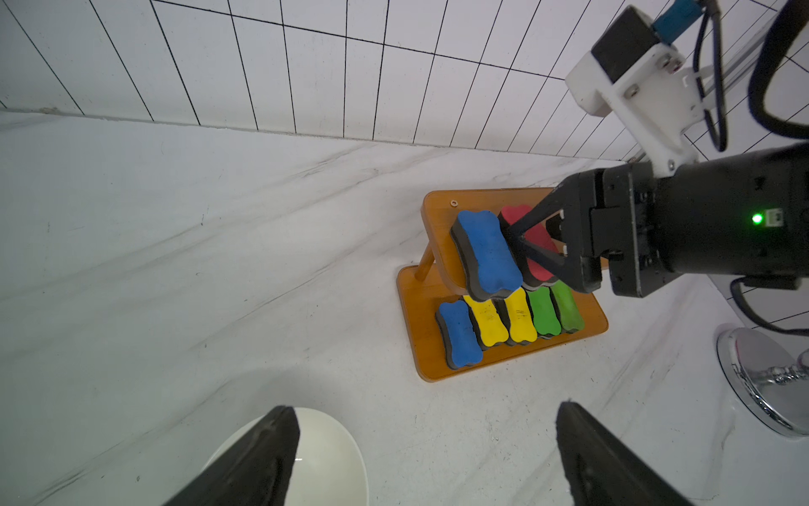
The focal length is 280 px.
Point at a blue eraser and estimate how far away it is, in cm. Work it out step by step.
Position in the image: (464, 353)
Endpoints: (443, 338), (473, 329)
Size in the image = sqrt((473 - 443)^2 + (338 - 329)^2) = 31 px
Real size ≈ 3.6 cm
Depth = focal length * real size / size in the image = 280 * 3.6 / 31 = 32.5 cm
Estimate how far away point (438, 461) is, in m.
0.28
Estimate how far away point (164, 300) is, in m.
0.29
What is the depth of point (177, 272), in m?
0.30
